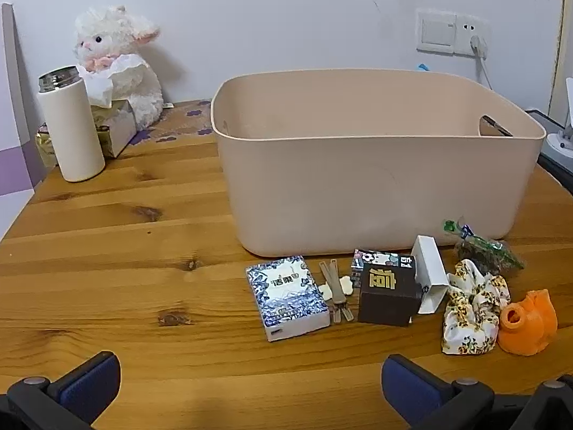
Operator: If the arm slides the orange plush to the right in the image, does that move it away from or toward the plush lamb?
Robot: away from
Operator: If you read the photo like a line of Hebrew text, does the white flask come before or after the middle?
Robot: after
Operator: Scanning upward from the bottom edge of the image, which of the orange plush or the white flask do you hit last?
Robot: the white flask
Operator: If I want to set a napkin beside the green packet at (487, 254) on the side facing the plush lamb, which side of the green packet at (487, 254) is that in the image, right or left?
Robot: left
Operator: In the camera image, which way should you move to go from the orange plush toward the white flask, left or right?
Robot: left
